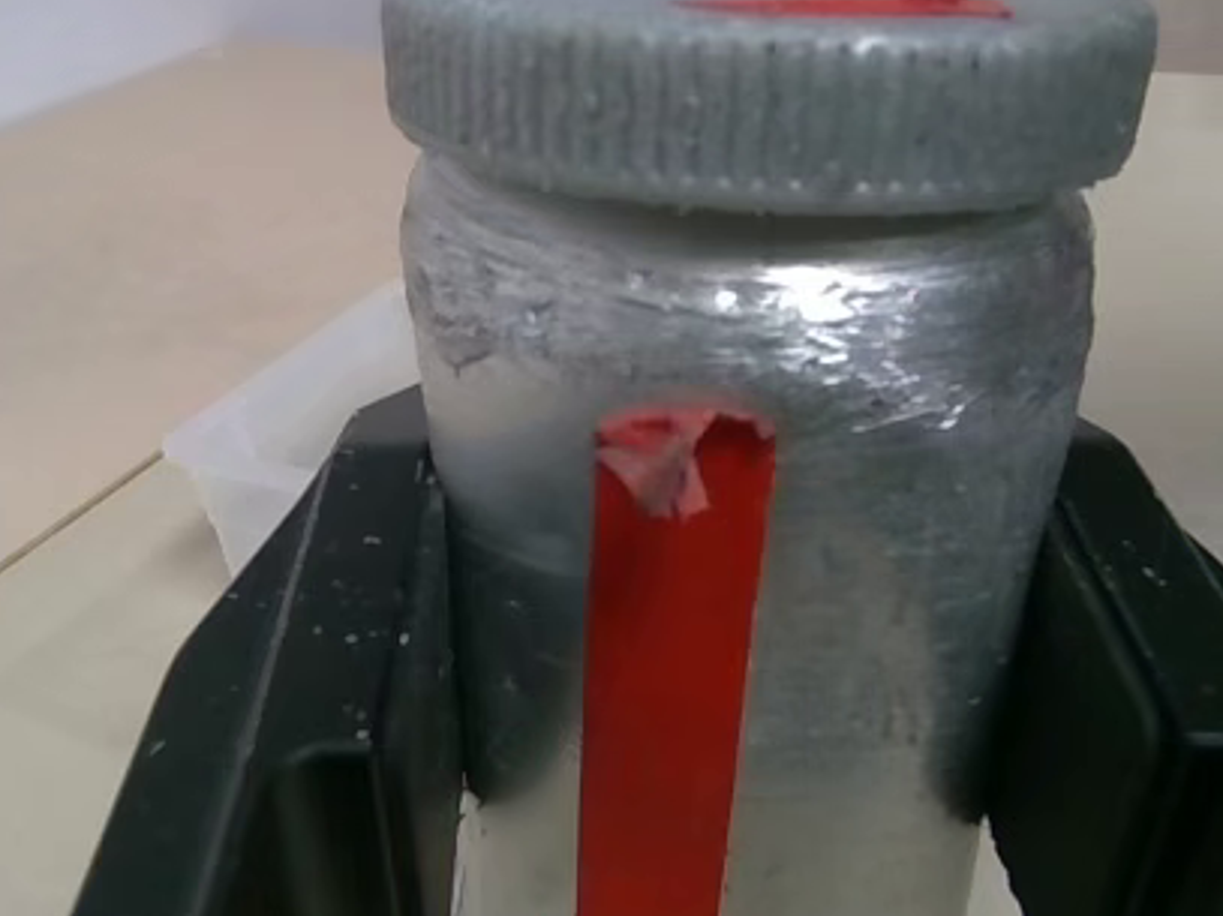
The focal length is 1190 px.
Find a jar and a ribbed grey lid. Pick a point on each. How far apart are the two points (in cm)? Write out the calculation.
Jar: pixel (746, 178), depth ≈ 5.6 cm
Ribbed grey lid: pixel (554, 64), depth ≈ 5.7 cm
Offset across the image ≈ 1.1 cm
Depth offset = 5.7 − 5.6 = 0.1 cm
Distance = √(offset across the image² + depth offset²) = √(1.1² + 0.1²) = 1.1 cm
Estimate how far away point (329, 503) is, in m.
0.073
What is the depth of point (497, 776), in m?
0.078
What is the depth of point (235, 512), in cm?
26.4
